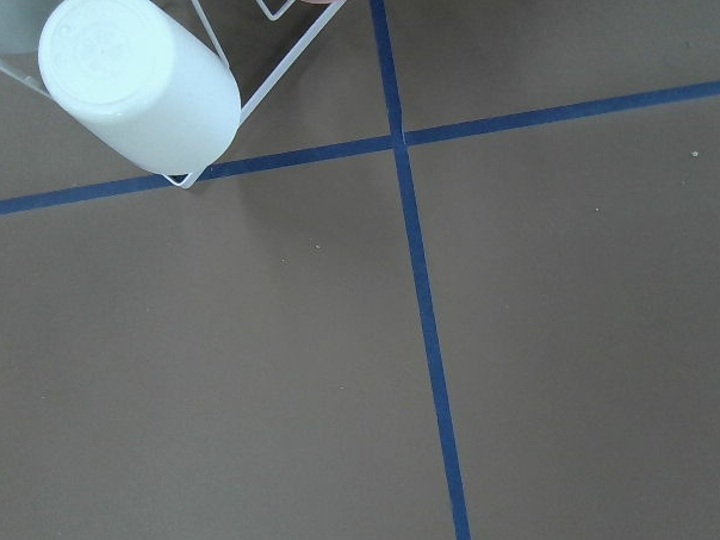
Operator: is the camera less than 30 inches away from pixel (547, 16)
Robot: Yes.
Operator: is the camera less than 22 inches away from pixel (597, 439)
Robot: Yes.
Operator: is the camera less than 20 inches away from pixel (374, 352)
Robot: Yes.
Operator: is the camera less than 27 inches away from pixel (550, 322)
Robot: Yes.
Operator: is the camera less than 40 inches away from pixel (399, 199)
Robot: Yes.
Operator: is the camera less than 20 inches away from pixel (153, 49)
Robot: Yes.
